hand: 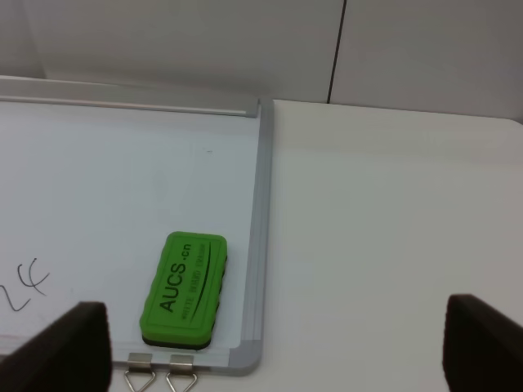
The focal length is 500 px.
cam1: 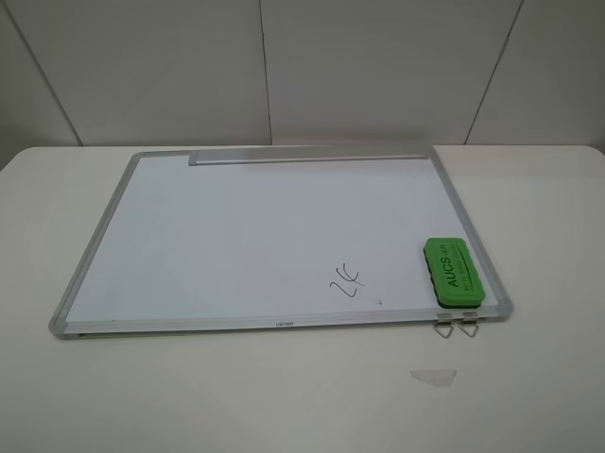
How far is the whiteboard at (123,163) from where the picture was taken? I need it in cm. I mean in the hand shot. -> 54.8 cm
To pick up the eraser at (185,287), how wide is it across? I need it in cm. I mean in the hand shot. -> 5.9 cm
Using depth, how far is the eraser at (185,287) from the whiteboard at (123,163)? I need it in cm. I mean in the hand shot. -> 19.2 cm
